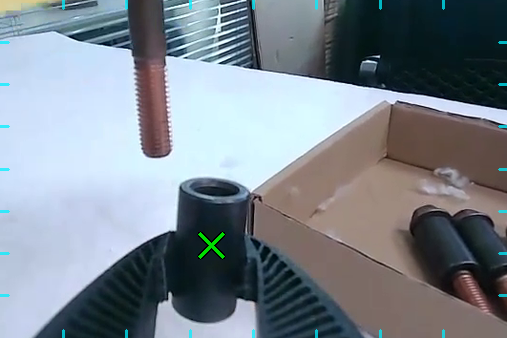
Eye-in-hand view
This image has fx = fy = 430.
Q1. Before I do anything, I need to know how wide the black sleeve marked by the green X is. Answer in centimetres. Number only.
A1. 2.2

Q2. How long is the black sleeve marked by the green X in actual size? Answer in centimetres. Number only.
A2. 4.2

